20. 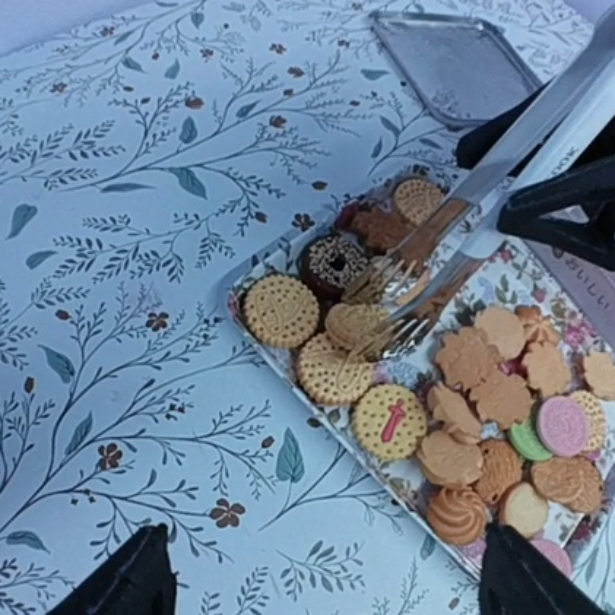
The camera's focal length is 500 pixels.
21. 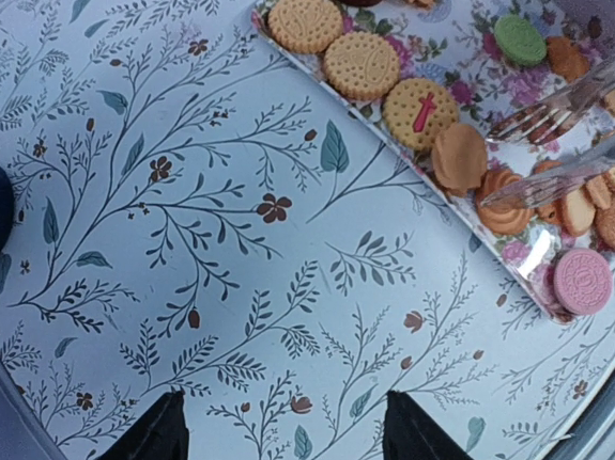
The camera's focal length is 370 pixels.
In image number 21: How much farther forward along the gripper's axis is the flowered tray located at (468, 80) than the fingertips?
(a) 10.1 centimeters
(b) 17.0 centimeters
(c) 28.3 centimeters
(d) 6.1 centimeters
b
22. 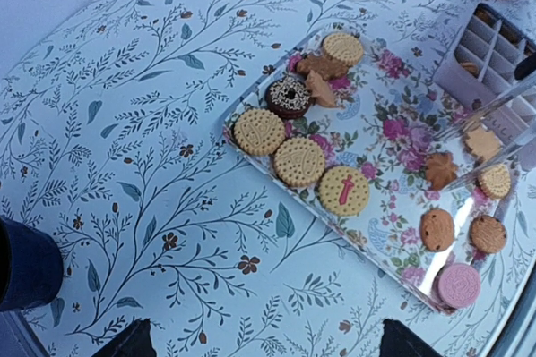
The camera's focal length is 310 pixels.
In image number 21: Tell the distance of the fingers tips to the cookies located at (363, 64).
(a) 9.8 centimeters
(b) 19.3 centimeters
b
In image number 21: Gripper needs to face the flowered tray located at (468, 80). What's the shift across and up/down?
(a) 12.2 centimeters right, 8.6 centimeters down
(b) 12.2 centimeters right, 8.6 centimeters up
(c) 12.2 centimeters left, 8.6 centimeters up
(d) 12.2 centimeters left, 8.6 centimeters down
b
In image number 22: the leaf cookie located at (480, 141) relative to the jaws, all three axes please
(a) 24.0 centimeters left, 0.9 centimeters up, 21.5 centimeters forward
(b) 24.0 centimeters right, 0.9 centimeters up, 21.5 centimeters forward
b
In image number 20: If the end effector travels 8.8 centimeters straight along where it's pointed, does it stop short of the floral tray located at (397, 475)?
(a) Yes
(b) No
a
